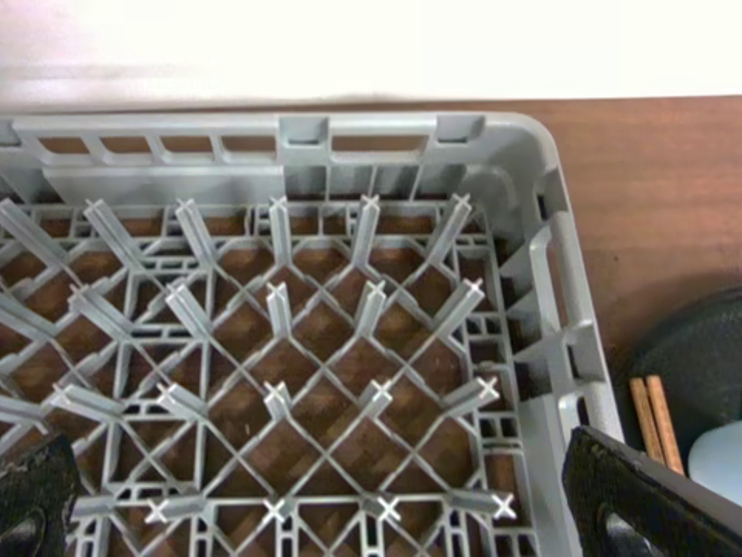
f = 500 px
lateral correction for the round black tray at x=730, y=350 = Right.
camera depth of the round black tray = 0.352 metres.
